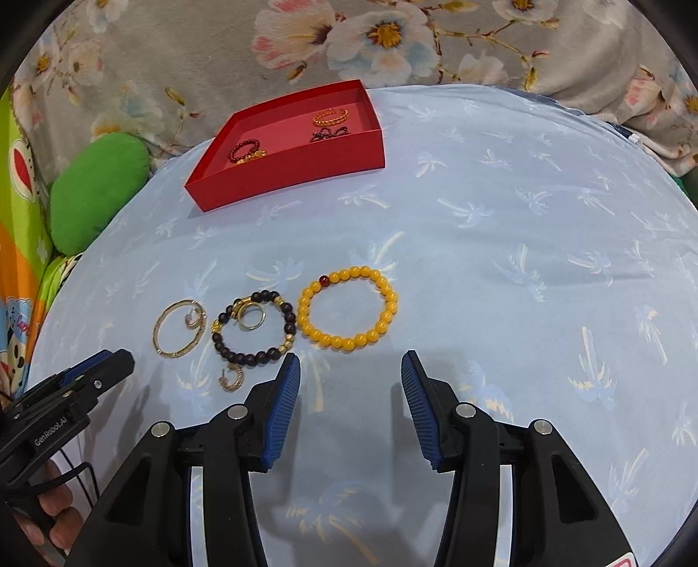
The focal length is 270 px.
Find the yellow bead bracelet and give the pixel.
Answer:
[349, 345]

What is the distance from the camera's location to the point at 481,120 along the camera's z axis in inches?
12.66

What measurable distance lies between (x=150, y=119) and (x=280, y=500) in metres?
0.785

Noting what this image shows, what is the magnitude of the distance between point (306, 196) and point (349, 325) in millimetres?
164

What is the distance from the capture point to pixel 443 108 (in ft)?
1.122

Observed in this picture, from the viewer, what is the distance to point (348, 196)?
0.252 m

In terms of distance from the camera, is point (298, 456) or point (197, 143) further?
point (197, 143)

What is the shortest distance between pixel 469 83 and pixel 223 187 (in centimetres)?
55.2

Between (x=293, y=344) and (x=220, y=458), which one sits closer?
(x=220, y=458)

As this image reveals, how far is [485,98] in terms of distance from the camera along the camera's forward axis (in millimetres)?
338

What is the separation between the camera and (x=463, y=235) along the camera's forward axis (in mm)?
194

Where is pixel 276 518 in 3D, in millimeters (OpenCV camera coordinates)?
(-39, 120, 102)

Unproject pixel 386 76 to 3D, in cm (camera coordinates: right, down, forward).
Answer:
(7.5, -45.6, 43.1)

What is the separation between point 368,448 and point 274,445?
7.0 centimetres

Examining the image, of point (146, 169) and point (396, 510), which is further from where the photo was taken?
point (146, 169)

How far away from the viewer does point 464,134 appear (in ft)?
1.006

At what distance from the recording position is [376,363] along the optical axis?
0.487ft

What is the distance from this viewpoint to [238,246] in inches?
9.25
